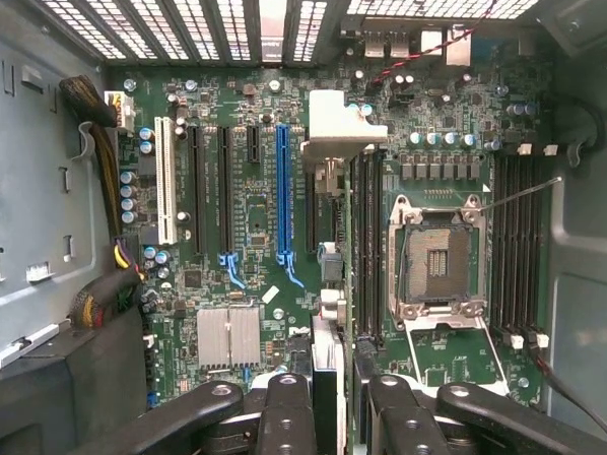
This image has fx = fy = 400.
### I want to know how far the open CPU socket is from the camera.
~30.1 cm

